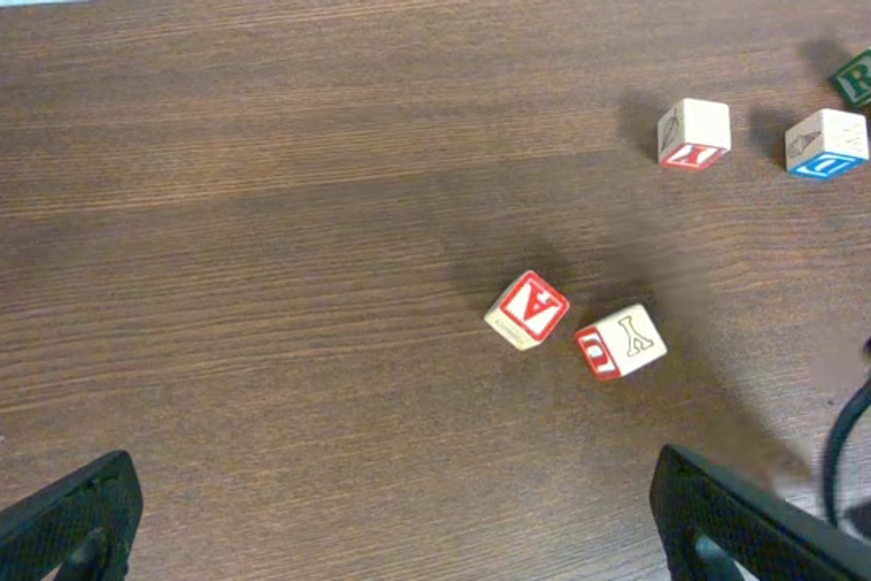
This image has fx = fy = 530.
1. In the camera's view, should the gripper head right or left to get from the red-lettered block seen at (525,313) to the blue-marked cube seen at (826,139)?
Right.
2. A person stands in front of the camera, facing it. Which of their hands, left or right, is nearer to the blue-marked cube seen at (826,139)?
Left.
